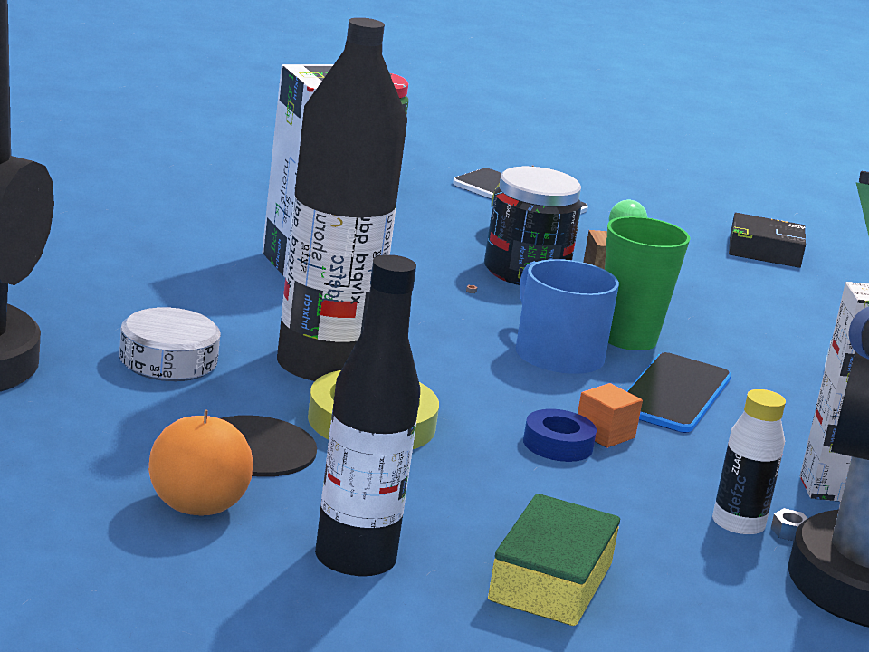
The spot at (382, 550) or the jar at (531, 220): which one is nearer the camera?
the spot at (382, 550)
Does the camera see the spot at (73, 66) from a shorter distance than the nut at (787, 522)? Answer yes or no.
no
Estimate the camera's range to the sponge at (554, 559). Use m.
about 1.33 m
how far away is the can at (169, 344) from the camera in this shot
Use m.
about 1.58 m
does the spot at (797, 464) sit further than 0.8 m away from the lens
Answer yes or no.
yes
